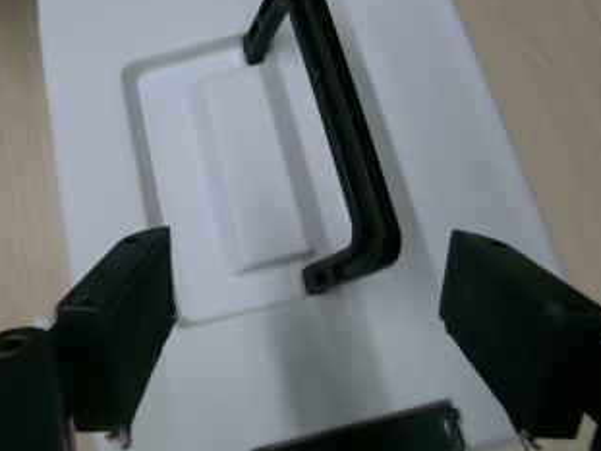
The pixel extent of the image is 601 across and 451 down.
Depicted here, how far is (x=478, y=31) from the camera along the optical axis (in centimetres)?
34.1

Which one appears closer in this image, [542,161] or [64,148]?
[64,148]

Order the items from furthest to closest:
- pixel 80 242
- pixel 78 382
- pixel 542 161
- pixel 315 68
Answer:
pixel 542 161 → pixel 80 242 → pixel 315 68 → pixel 78 382

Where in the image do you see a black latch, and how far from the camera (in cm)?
[370,436], 14.0 cm

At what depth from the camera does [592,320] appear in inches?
2.73

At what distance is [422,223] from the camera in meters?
0.156

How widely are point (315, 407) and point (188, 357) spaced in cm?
4.7

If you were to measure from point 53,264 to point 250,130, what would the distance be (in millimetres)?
217

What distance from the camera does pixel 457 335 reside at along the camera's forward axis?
0.097 meters

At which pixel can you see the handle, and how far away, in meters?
(350,165), 0.119 meters

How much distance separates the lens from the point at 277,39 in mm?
172

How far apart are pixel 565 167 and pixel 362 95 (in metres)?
0.229

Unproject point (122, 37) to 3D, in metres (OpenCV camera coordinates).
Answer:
(-0.076, -0.080, 0.172)

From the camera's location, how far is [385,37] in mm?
171

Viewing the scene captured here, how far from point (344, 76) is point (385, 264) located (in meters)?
0.055

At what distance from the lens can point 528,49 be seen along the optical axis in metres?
0.339

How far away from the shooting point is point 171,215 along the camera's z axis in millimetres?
160

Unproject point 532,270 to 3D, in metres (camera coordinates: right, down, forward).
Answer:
(0.043, 0.008, 0.082)
